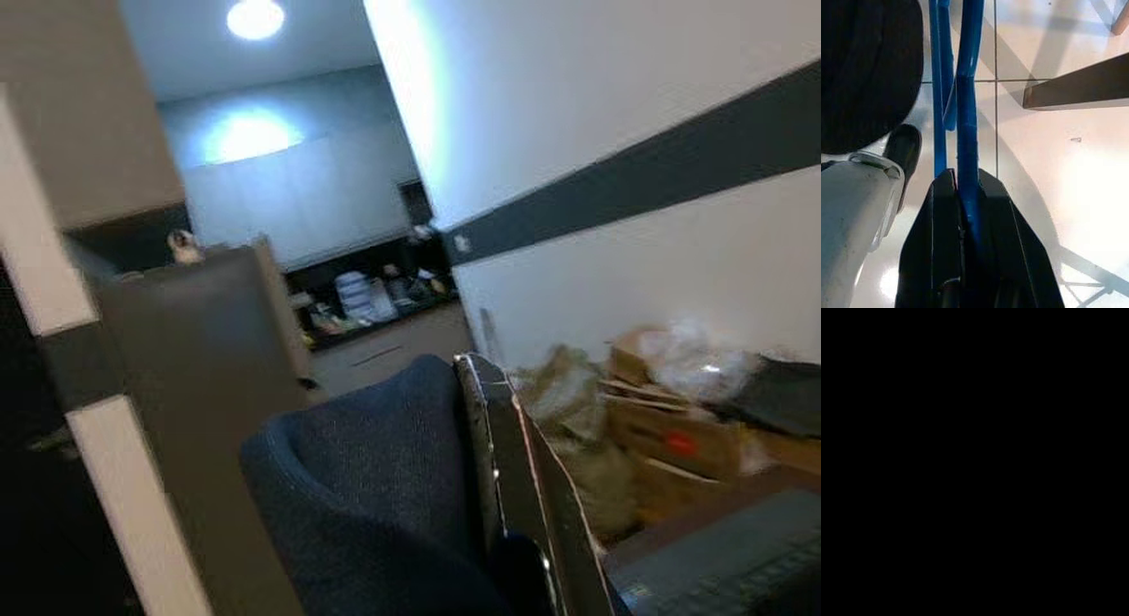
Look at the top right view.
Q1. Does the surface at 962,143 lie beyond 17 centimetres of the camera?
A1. no

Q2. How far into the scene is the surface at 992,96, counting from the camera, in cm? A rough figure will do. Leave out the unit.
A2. 65

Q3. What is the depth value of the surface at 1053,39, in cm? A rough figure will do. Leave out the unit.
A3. 63

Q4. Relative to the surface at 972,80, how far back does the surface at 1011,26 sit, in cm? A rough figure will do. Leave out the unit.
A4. 54

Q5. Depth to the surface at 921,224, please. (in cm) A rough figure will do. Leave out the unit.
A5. 8

